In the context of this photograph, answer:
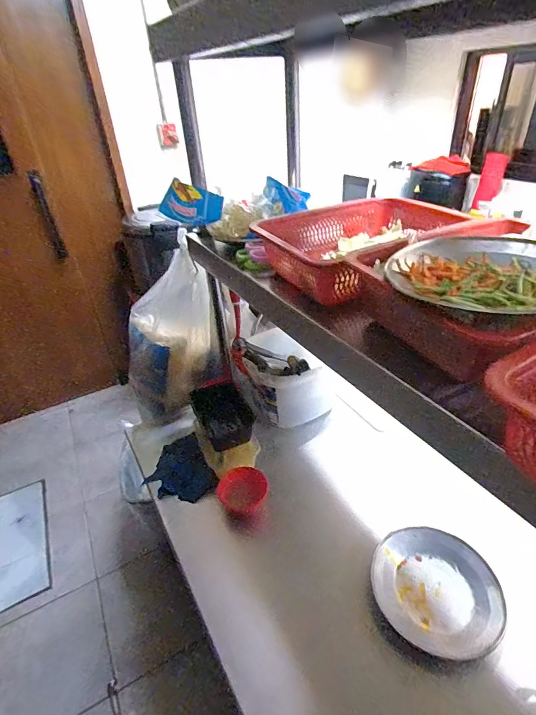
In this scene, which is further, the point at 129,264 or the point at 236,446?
the point at 129,264

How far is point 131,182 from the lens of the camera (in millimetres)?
1888

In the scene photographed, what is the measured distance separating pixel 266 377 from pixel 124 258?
1411 millimetres

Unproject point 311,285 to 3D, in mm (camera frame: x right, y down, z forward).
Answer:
(62, -103, 554)

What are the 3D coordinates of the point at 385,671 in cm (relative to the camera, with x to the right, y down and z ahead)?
(17.8, 47.7, 58.9)

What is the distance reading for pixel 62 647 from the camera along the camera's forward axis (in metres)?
1.35

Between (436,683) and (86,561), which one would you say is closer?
(436,683)

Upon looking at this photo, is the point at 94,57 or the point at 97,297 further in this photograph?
the point at 97,297

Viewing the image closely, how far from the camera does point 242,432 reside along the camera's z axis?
884 mm

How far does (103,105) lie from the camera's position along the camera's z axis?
1695 millimetres

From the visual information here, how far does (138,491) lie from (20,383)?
1.27 metres

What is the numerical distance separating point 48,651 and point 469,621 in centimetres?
141.7

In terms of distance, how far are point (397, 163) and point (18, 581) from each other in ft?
9.86

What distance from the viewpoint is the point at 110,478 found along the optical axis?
190.2cm

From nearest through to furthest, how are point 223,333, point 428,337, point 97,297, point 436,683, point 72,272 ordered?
point 428,337
point 436,683
point 223,333
point 72,272
point 97,297

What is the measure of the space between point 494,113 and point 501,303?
2.40 meters

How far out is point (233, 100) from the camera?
0.75 meters

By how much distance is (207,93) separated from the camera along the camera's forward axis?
709 mm

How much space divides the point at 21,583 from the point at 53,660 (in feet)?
1.16

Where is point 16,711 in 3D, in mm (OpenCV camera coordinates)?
(-767, 1077, 1181)

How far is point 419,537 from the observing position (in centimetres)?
72.1

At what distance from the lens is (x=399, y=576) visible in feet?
2.22

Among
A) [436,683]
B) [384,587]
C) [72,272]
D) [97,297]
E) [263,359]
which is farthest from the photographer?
[97,297]
